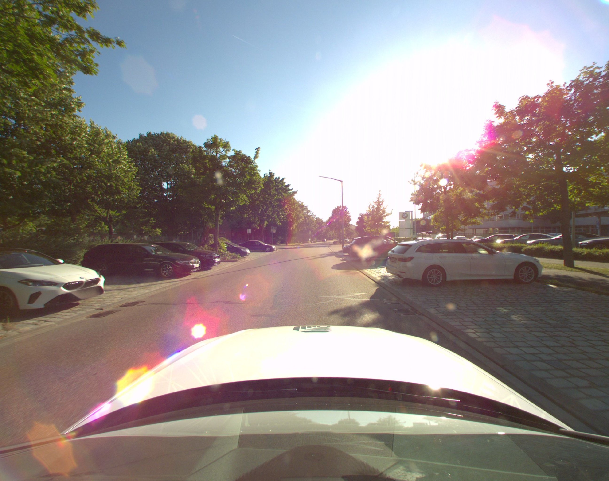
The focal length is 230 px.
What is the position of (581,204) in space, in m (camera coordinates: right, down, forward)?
(13.74, -1.74, 11.49)

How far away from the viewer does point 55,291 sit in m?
5.21

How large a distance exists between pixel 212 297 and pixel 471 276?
7.79 m

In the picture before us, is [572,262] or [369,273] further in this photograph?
[572,262]

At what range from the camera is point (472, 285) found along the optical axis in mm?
6961

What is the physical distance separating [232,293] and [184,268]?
448 cm

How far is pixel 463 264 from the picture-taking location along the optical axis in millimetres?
7028

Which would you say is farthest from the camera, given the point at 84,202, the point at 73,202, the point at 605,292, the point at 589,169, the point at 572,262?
the point at 84,202

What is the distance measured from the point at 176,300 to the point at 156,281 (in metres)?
3.81

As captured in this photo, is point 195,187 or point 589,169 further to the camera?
point 195,187

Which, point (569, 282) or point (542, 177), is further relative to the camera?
point (542, 177)

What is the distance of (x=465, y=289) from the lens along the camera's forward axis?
6.44 m

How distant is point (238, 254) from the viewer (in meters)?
18.9

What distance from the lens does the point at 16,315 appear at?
4.96 metres

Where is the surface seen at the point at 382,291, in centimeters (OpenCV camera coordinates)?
(216, 150, 665)

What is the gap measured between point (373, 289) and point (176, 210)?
2579 centimetres

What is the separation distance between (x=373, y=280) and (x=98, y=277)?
8387mm

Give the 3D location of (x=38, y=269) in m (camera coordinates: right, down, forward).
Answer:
(-6.54, 0.72, 5.51)

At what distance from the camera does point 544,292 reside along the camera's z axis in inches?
231

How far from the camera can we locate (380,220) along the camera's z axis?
39958 mm

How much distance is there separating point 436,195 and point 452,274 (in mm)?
12861

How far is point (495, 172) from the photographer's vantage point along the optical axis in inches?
396

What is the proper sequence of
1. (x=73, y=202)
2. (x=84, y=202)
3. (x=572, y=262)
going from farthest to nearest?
(x=84, y=202) > (x=73, y=202) > (x=572, y=262)
